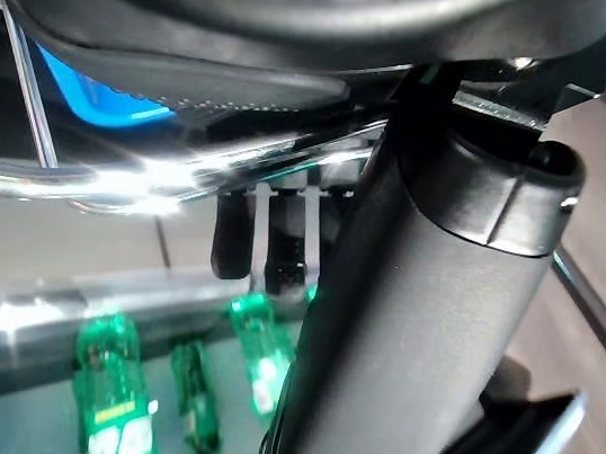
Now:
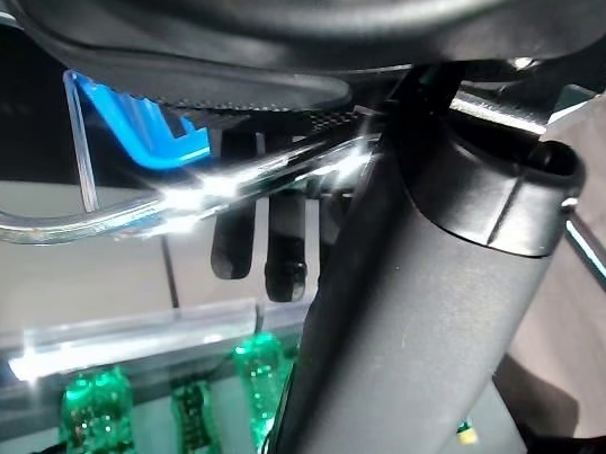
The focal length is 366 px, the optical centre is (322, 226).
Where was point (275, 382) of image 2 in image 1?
[266, 338]
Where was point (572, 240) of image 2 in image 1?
hidden
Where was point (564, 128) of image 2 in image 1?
hidden
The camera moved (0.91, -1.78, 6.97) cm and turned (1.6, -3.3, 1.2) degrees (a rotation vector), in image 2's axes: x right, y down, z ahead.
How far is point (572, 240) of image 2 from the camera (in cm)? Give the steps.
In image 1: hidden, so can't triangulate
Estimated depth ≈ 98.0 cm
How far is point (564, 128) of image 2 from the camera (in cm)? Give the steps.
In image 1: hidden, so can't triangulate
Estimated depth ≈ 97.1 cm
